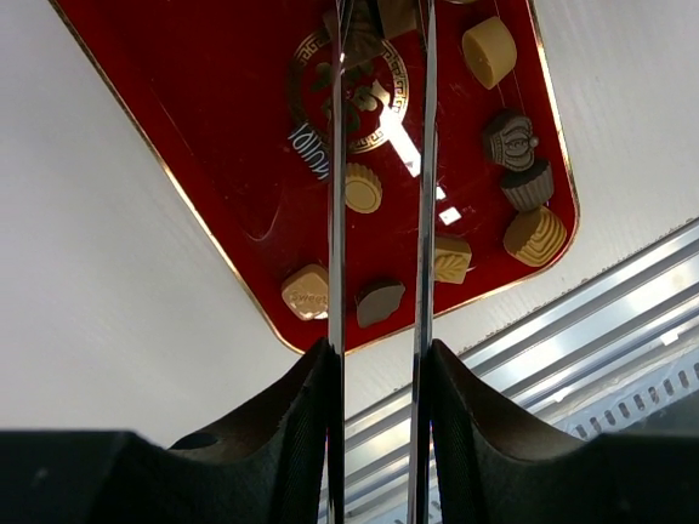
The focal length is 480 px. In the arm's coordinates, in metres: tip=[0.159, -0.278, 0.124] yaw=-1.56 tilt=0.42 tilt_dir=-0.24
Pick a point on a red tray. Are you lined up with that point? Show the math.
Red tray: at (198, 69)
Where the gripper would land: (356, 233)
Error right in the picture ≈ -0.066 m
Error up in the picture ≈ 0.078 m
Picture right, in the arm's axes = (cos(yaw), sin(yaw)) = (cos(-1.56), sin(-1.56)) = (0.011, -1.000)
Picture up, in the arm's axes = (-sin(yaw), cos(yaw)) = (1.000, 0.011)
Move = error right × picture right + error up × picture up = -0.066 × (0.011, -1.000) + 0.078 × (1.000, 0.011) = (0.077, 0.067) m
New position = tip + move = (0.159, -0.278) + (0.077, 0.067) = (0.236, -0.211) m
Distance to move = √(0.077² + 0.067²) = 0.102 m
Lined up (within 0.02 m)? 0.102 ≥ 0.02, so no
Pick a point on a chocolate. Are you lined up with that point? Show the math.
Chocolate: at (527, 188)
Where the gripper would land: (356, 233)
Error right in the picture ≈ 0.081 m
Error up in the picture ≈ 0.027 m
Picture right, in the arm's axes = (cos(yaw), sin(yaw)) = (cos(-1.56), sin(-1.56)) = (0.011, -1.000)
Picture up, in the arm's axes = (-sin(yaw), cos(yaw)) = (1.000, 0.011)
Move = error right × picture right + error up × picture up = 0.081 × (0.011, -1.000) + 0.027 × (1.000, 0.011) = (0.028, -0.081) m
New position = tip + move = (0.159, -0.278) + (0.028, -0.081) = (0.187, -0.359) m
Distance to move = √(0.028² + (-0.081)²) = 0.086 m
Lined up (within 0.02 m)? 0.086 ≥ 0.02, so no
